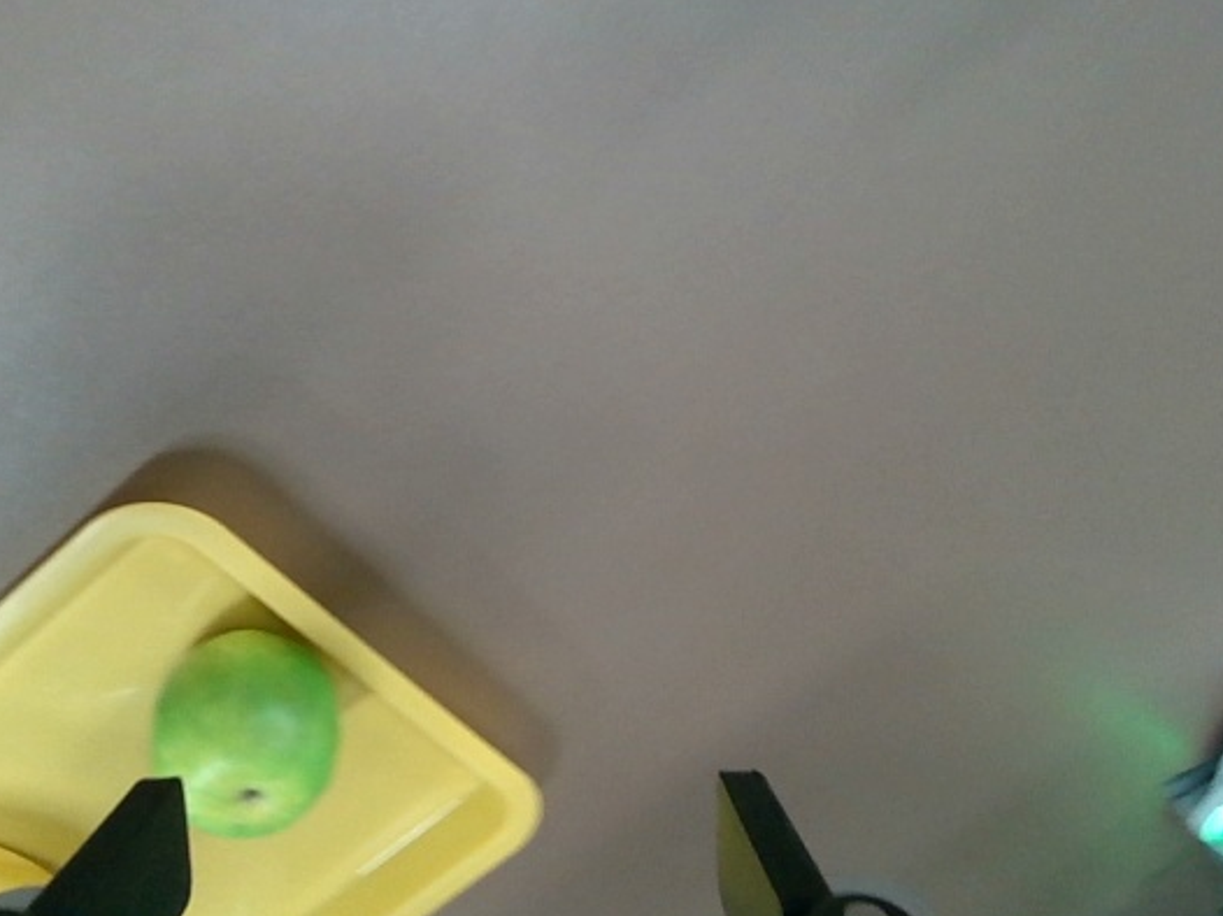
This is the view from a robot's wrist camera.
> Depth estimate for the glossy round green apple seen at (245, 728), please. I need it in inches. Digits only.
14
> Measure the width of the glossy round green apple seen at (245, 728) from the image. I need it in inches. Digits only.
3
